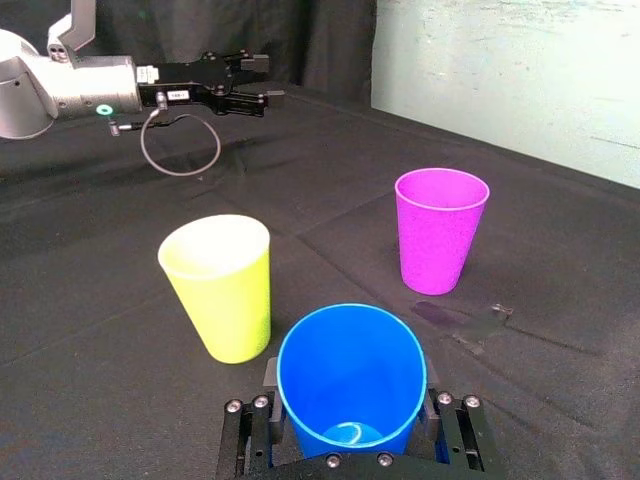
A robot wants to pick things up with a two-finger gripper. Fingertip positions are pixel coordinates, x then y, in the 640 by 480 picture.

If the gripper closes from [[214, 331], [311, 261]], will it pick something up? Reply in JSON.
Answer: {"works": false, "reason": "slips"}

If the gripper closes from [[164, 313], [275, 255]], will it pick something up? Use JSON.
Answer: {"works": true}

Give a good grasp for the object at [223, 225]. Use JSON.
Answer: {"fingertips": [[153, 300], [289, 265]]}

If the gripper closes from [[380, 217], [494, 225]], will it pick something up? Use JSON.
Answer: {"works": true}

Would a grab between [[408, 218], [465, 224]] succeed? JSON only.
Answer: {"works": false, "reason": "too_narrow"}

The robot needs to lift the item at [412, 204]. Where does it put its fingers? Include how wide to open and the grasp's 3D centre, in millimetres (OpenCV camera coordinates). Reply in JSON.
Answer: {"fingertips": [[379, 215], [497, 228]], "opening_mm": 85, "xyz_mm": [83, -18, 290]}

